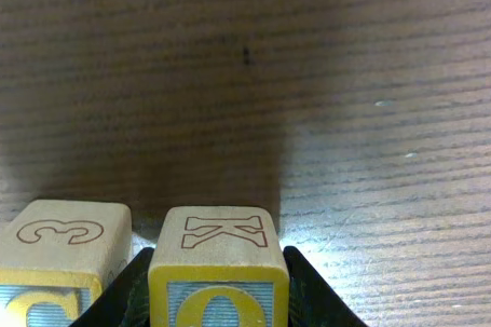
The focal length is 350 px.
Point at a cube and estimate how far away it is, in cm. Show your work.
Pixel: (217, 278)
Opposite edges: (149, 272), (287, 272)
Size in the image = 287 - 149 = 138 px
Real size ~ 2.9 cm
Distance from the camera = focal length * real size / size in the image = 350 * 2.9 / 138 = 7.4 cm
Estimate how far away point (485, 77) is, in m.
0.090
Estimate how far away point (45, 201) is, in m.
0.100
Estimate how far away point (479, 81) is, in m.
0.091
